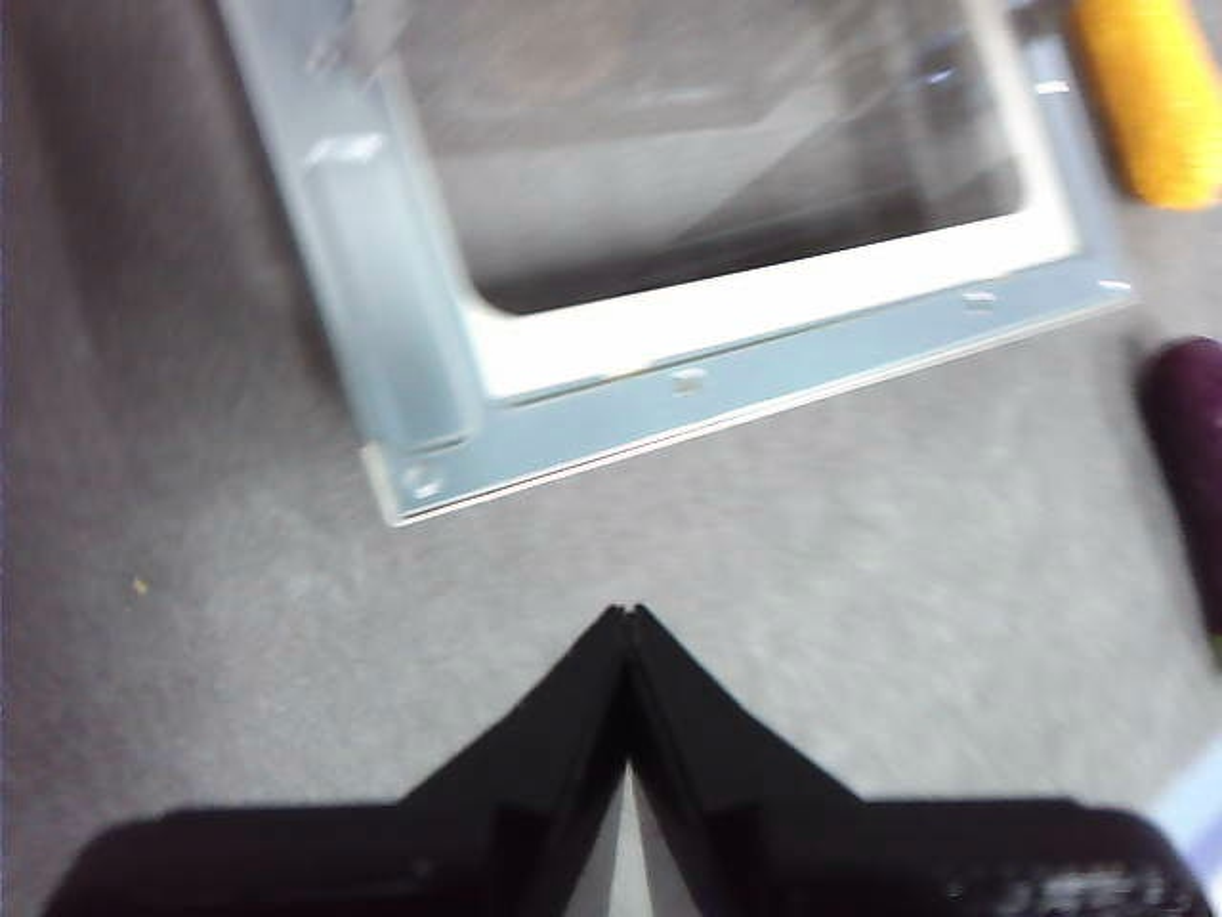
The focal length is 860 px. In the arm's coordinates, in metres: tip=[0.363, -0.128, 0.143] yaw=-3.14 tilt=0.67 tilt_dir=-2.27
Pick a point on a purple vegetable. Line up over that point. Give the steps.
Purple vegetable: at (1180, 386)
Going straight down, the gripper lands at: (408, 625)
Offset right in the image ≈ 0.343 m
Offset up in the image ≈ 0.098 m
Image right, in the arm's axes = (cos(yaw), sin(yaw)) = (cos(-3.14), sin(-3.14)) = (-1.000, -0.002)
Image up, in the arm's axes = (-sin(yaw), cos(yaw)) = (0.002, -1.000)
Move = offset right · image right + offset up · image up = 0.343 · (-1.000, -0.002) + 0.098 · (0.002, -1.000) = (-0.343, -0.099) m
Goal = tip + move = (0.363, -0.128) + (-0.343, -0.099) = (0.020, -0.227) m
Distance to move = √((-0.343)² + (-0.099)²) = 0.357 m
Lined up to begin with (within 0.02 m)? 0.357 ≥ 0.02, so no
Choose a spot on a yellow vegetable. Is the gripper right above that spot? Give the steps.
Yellow vegetable: at (1152, 67)
Going straight down, the gripper lands at: (408, 625)
Offset right in the image ≈ 0.313 m
Offset up in the image ≈ 0.237 m
Image right, in the arm's axes = (cos(yaw), sin(yaw)) = (cos(-3.14), sin(-3.14)) = (-1.000, -0.002)
Image up, in the arm's axes = (-sin(yaw), cos(yaw)) = (0.002, -1.000)
Move = offset right · image right + offset up · image up = 0.313 · (-1.000, -0.002) + 0.237 · (0.002, -1.000) = (-0.313, -0.238) m
Goal = tip + move = (0.363, -0.128) + (-0.313, -0.238) = (0.050, -0.366) m
Distance to move = √((-0.313)² + (-0.238)²) = 0.393 m
Lined up (within 0.02 m)? 0.393 ≥ 0.02, so no
